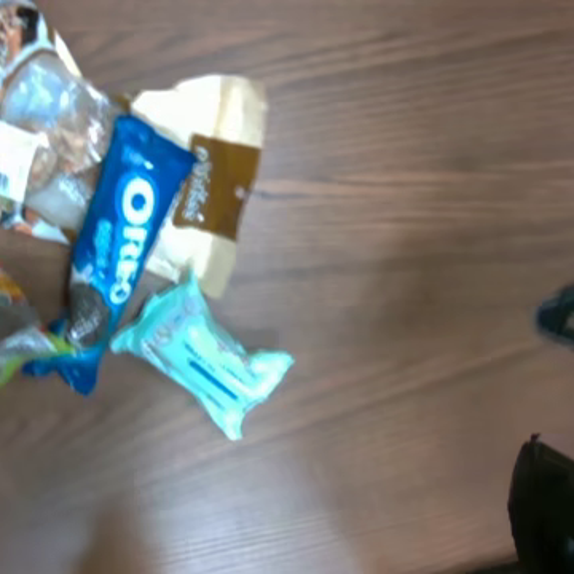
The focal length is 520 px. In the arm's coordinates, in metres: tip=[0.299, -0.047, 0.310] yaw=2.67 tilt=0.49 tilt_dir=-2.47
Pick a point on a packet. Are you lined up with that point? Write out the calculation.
Packet: pixel (174, 337)
Spot straight below the gripper: (151, 328)
Error right in the picture ≈ 0.017 m
Error up in the picture ≈ -0.006 m
Picture right, in the arm's axes = (cos(yaw), sin(yaw)) = (cos(2.67), sin(2.67)) = (-0.891, 0.454)
Picture up, in the arm's axes = (-sin(yaw), cos(yaw)) = (-0.454, -0.891)
Move = error right × picture right + error up × picture up = 0.017 × (-0.891, 0.454) + (-0.006) × (-0.454, -0.891) = (-0.012, 0.013) m
Target = tip + move = (0.299, -0.047) + (-0.012, 0.013) = (0.287, -0.034) m
Length of the move = √((-0.012)² + 0.013²) = 0.018 m
Lined up (within 0.02 m)? 0.018 < 0.02, so yes
